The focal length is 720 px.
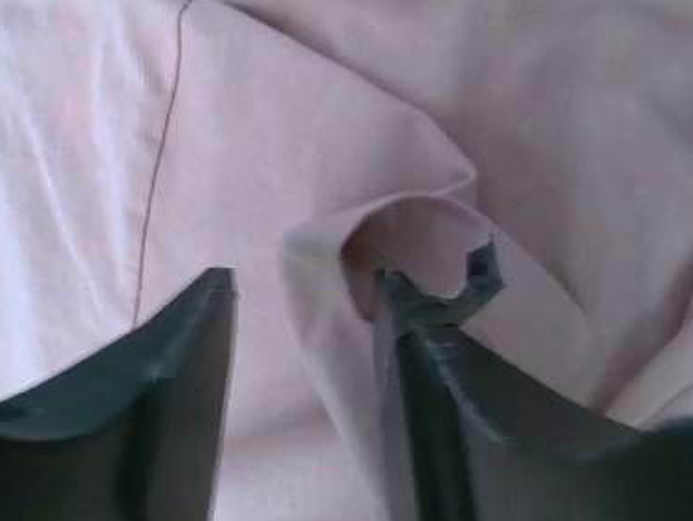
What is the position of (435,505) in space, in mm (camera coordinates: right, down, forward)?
(10, 28, 85)

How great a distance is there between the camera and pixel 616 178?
16.0cm

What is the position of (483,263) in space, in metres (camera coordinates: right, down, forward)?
(0.030, 0.000, 0.159)

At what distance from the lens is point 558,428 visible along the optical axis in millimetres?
75

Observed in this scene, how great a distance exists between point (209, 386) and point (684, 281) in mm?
103

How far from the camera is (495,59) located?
16.6cm

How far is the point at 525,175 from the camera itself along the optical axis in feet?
0.550

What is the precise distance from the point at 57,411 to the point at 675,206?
0.432 ft

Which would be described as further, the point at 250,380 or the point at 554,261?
the point at 250,380

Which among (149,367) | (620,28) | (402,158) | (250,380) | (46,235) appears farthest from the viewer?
(46,235)

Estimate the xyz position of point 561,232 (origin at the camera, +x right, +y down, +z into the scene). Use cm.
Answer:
(4.9, -0.7, 16.6)

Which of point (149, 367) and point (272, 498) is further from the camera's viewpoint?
point (272, 498)

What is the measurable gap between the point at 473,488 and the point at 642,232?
11.0cm

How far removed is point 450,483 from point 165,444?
0.109ft

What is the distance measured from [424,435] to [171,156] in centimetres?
13.6

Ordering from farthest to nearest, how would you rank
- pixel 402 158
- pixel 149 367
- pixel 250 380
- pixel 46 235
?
pixel 46 235 > pixel 250 380 > pixel 402 158 > pixel 149 367

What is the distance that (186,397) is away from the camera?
97mm

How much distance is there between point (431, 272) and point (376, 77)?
0.165 feet

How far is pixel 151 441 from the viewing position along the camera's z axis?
0.078m

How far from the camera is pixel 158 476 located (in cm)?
8.3

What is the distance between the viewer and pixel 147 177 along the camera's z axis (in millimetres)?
209

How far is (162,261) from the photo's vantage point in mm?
210

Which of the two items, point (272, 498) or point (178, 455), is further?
point (272, 498)
